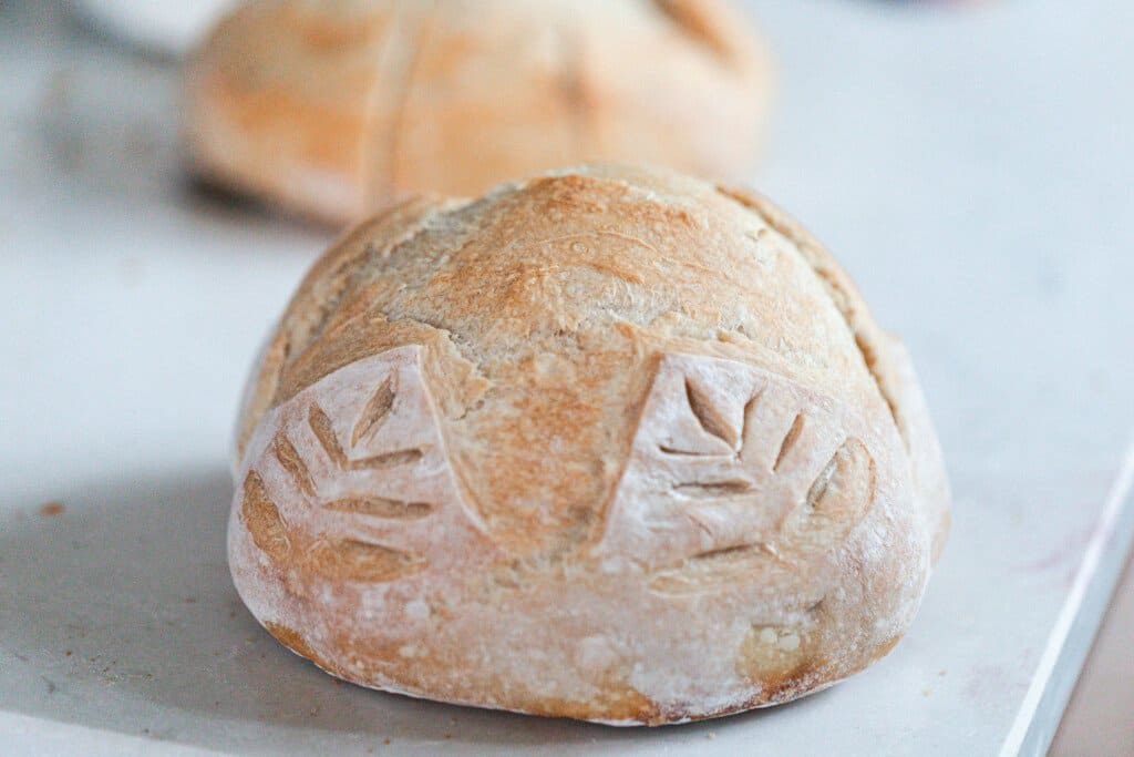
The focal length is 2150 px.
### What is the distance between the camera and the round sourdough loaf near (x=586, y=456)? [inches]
Approximately 23.6 in.

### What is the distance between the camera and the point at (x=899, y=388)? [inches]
Approximately 26.4 in.

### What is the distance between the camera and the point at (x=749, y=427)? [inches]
Approximately 23.8 in.

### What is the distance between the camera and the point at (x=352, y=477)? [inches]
Approximately 24.1 in.

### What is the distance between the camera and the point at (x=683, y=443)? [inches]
Approximately 23.6 in.

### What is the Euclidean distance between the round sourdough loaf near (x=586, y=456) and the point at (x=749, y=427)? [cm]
That's roughly 4.7 cm.

